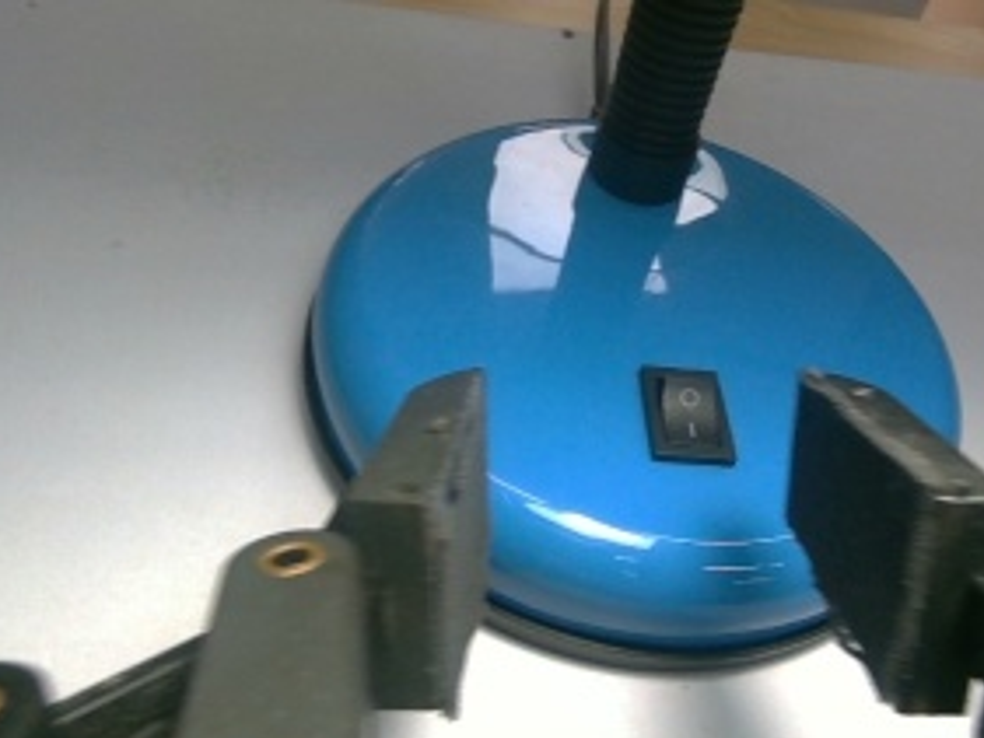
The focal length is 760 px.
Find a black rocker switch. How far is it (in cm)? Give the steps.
Location: (688, 417)
Edges: (646, 416), (726, 416)
Size in the image = 726 - 646 = 80 px
Actual size ≈ 1.5 cm
Depth = focal length * actual size / size in the image = 760 * 1.5 / 80 = 14.2 cm
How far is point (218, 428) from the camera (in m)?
0.15
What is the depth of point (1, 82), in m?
0.21
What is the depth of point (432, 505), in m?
0.07
